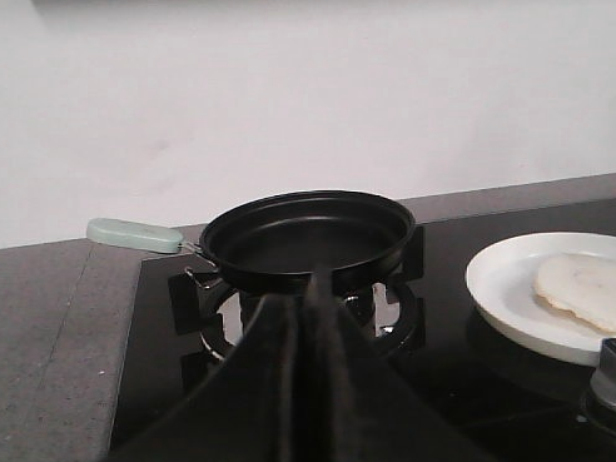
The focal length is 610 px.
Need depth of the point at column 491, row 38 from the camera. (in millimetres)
Maybe 733 millimetres.
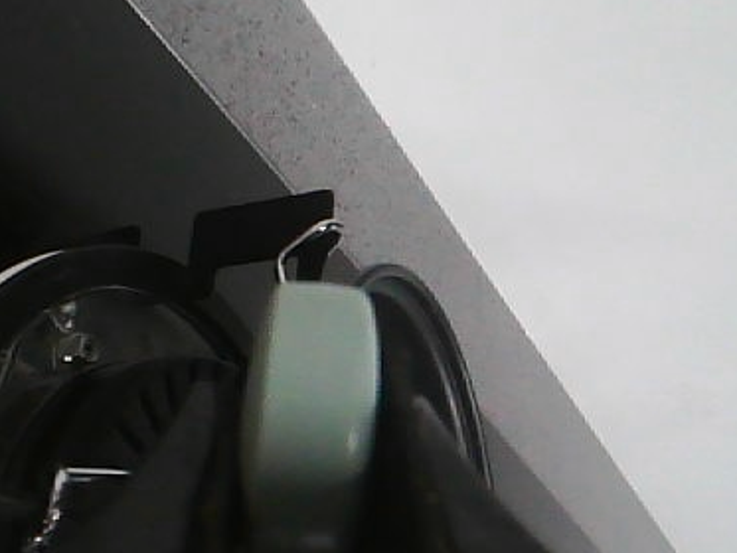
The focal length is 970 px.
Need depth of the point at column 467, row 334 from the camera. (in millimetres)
Maybe 579 millimetres.
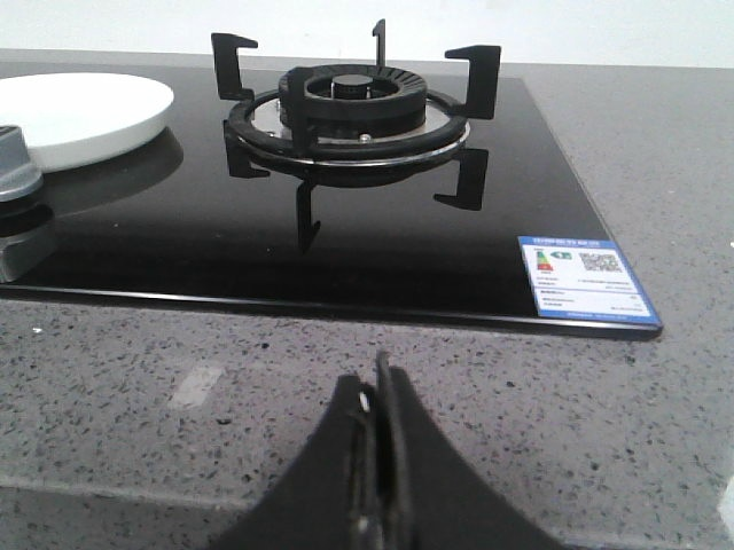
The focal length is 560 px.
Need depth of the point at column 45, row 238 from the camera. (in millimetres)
Maybe 278 millimetres.
